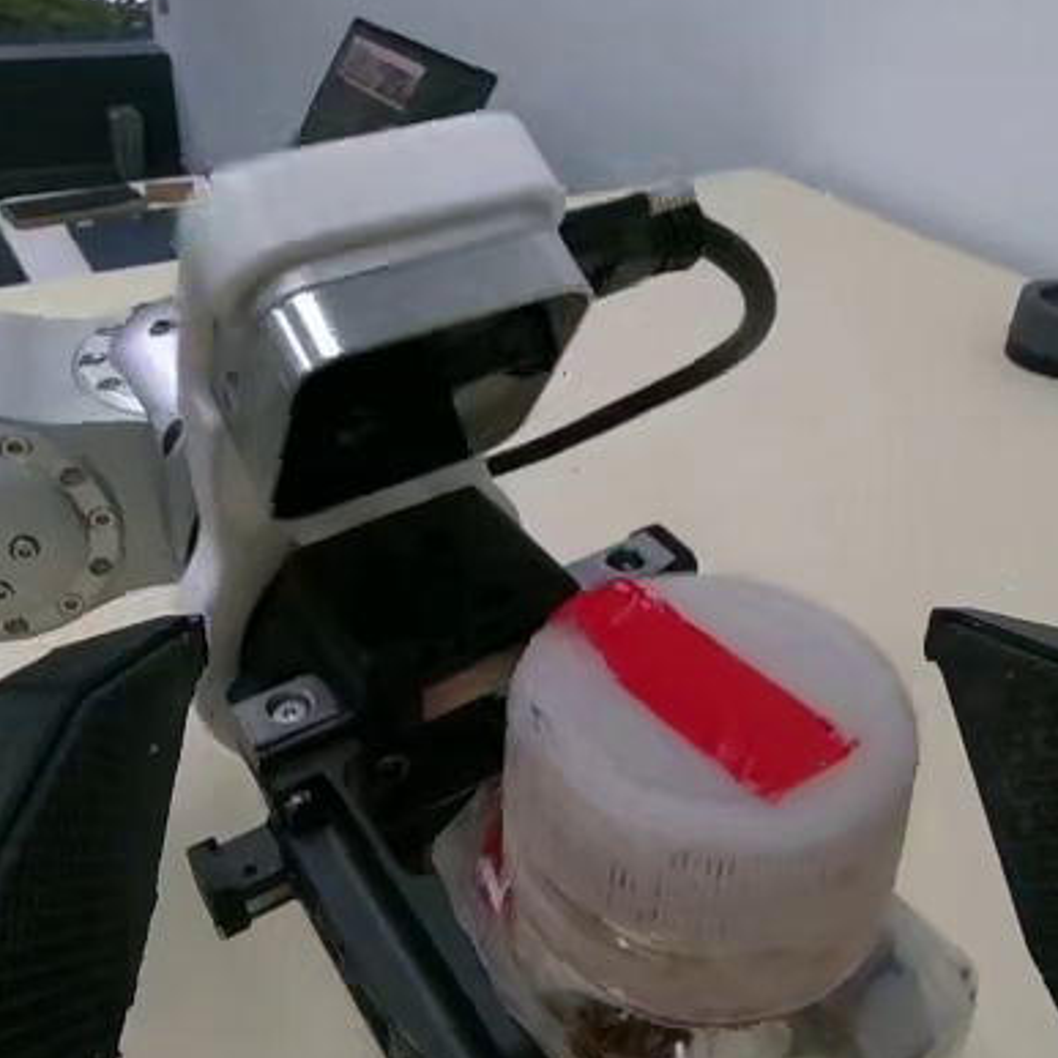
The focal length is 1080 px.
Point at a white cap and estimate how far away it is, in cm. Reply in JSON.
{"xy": [709, 736], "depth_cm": 10.6}
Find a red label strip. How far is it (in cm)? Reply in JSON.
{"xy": [684, 676], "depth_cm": 11.1}
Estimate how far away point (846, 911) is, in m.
0.105
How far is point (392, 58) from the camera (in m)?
1.107
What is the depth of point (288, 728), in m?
0.154
